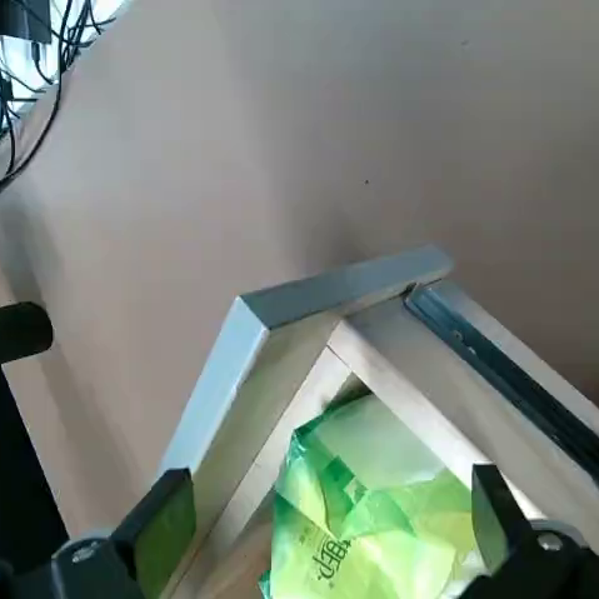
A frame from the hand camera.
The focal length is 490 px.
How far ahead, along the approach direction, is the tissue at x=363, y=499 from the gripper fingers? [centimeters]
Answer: Close to 2.4 cm.
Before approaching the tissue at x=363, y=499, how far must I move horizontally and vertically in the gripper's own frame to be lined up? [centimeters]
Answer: It's 0.9 cm right and 2.3 cm down.
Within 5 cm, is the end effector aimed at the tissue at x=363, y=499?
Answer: Yep
